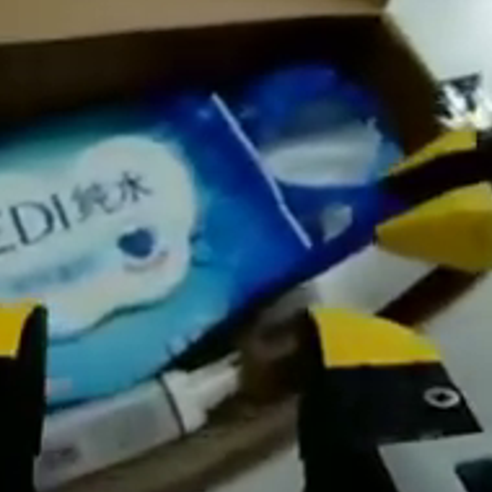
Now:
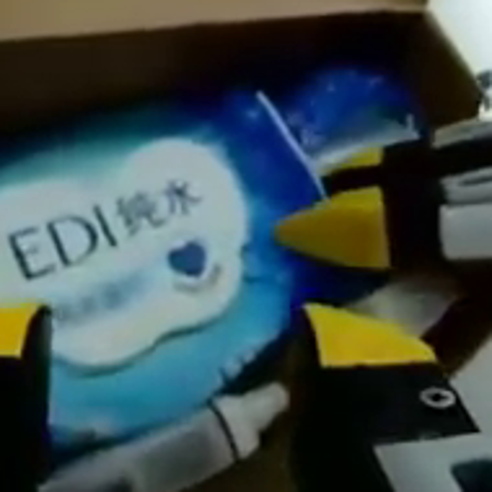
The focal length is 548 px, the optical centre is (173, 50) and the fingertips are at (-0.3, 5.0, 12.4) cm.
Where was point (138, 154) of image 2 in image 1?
[96, 148]
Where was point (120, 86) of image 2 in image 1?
[88, 87]
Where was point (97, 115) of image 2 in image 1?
[61, 113]
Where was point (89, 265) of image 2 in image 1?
[45, 245]
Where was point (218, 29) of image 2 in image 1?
[187, 34]
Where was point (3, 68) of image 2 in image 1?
out of view
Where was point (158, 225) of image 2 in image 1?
[110, 212]
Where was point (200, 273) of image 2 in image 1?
[147, 255]
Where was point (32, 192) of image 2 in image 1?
out of view
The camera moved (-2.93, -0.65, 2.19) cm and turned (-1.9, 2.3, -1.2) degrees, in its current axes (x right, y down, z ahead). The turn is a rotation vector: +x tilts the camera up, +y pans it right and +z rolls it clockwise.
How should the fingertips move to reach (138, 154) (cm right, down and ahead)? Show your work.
Same point in image 1: (96, 148)
Lens distortion: small
Without the rotation = (96, 148) rotated by (1.9, -2.3, 1.2) degrees = (72, 128)
Parallax in x = 72 - 138 = -66 px
Pixels from centre = 72 - 173 = -101 px
Depth = (focal length * move right - pixels from centre * move ahead) / parallax = (548 * (-2.93) - (-101) * 2.19) / (-66) = (-1605.64 - (-221.19)) / (-66) = -1384.45 / (-66) = 21.0 cm
Right of the camera = (x - centre x) * depth / focal length = (138 - 173) * 21.0 / 548 = -1.3 cm
Down from the camera = (y - centre y) * depth / focal length = (154 - 50) * 21.0 / 548 = 4.0 cm
Offset = (right, down, depth) - fingertips = (-1.3, 4.0, 21.0) - (-0.3, 5.0, 12.4) = (-1.0, -1.0, 8.6) cm
Between the fingers? no
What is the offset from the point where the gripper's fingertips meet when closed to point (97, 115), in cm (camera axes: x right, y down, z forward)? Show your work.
Same point in image 1: (61, 113)
Lens distortion: small
Without the rotation = (61, 113) rotated by (1.9, -2.3, 1.2) degrees = (37, 93)
Parallax in x = 37 - 97 = -60 px
Pixels from centre = 37 - 173 = -136 px
Depth = (focal length * move right - pixels from centre * move ahead) / parallax = (548 * (-2.93) - (-136) * 2.19) / (-60) = (-1605.64 - (-297.84)) / (-60) = -1307.8 / (-60) = 21.8 cm
Right of the camera = (x - centre x) * depth / focal length = (97 - 173) * 21.8 / 548 = -3.0 cm
Down from the camera = (y - centre y) * depth / focal length = (115 - 50) * 21.8 / 548 = 2.6 cm
Offset = (right, down, depth) - fingertips = (-3.0, 2.6, 21.8) - (-0.3, 5.0, 12.4) = (-2.7, -2.4, 9.4) cm
Between the fingers? no
